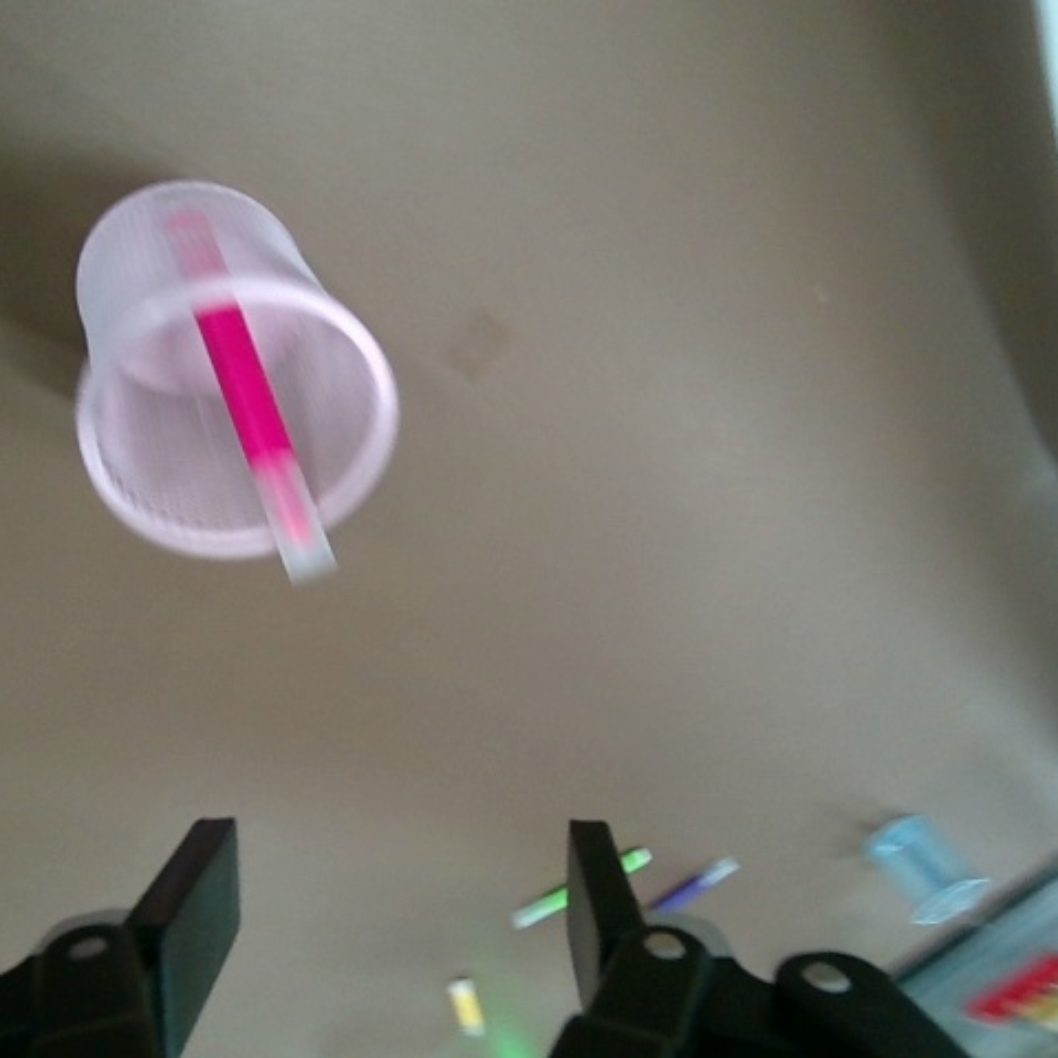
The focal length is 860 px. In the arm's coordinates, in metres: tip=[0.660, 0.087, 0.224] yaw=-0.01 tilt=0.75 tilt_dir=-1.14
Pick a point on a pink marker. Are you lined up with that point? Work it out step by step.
Pink marker: pixel (256, 417)
Where the gripper would land, going straight down: (235, 426)
Gap right in the image: about 0.008 m
Gap up in the image: about 0.001 m
Image right, in the arm's axes = (cos(yaw), sin(yaw)) = (cos(-0.01), sin(-0.01)) = (1.000, -0.010)
Image up, in the arm's axes = (-sin(yaw), cos(yaw)) = (0.010, 1.000)
Move = gap right * image right + gap up * image up = 0.008 * (1.000, -0.010) + 0.001 * (0.010, 1.000) = (0.008, 0.001) m
Target = tip + move = (0.660, 0.087) + (0.008, 0.001) = (0.668, 0.088) m
Length of the move = sqrt(0.008^2 + 0.001^2) = 0.008 m
Lined up (within 0.02 m)? 0.008 < 0.02, so yes
